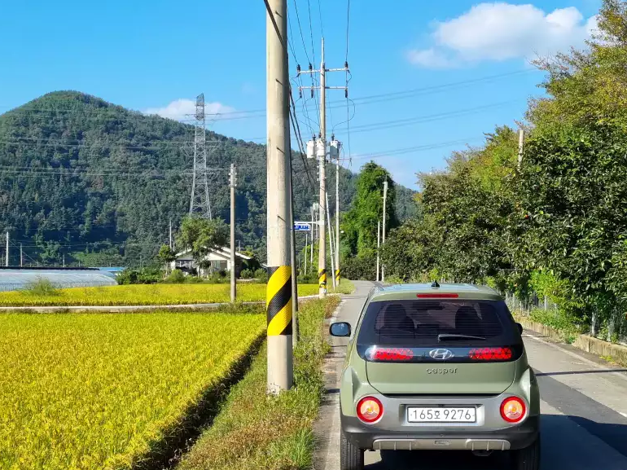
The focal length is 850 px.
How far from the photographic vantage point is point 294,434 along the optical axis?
8.45 meters

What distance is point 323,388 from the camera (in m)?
11.9

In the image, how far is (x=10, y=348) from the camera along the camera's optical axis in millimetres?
21062

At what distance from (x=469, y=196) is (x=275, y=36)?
23.9 metres

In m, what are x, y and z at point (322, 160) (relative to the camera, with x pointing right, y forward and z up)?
(0.47, 42.73, 3.72)

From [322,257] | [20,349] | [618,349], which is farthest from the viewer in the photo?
[322,257]

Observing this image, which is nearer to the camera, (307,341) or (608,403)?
(608,403)

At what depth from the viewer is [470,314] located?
23.5 feet

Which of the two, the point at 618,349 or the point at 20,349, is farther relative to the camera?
the point at 20,349

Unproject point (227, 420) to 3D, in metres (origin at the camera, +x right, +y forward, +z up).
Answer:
(-1.03, 10.18, -2.23)

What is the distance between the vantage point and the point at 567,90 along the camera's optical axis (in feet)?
137

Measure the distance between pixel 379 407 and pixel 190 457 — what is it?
7.73 feet

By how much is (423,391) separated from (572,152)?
13054 millimetres

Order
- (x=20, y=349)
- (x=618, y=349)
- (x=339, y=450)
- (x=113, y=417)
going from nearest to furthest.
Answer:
(x=339, y=450), (x=113, y=417), (x=618, y=349), (x=20, y=349)

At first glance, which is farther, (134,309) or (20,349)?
(134,309)

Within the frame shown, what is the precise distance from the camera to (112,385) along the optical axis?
12.9 meters

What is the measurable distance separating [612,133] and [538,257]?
3175 mm

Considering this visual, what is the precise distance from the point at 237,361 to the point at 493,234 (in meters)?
17.7

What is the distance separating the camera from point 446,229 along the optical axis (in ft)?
121

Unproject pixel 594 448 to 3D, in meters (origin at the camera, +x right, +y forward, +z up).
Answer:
(2.78, 8.34, -2.11)

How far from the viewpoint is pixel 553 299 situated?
2236 cm

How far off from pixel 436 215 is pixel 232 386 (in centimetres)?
2306

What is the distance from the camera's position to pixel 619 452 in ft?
26.7
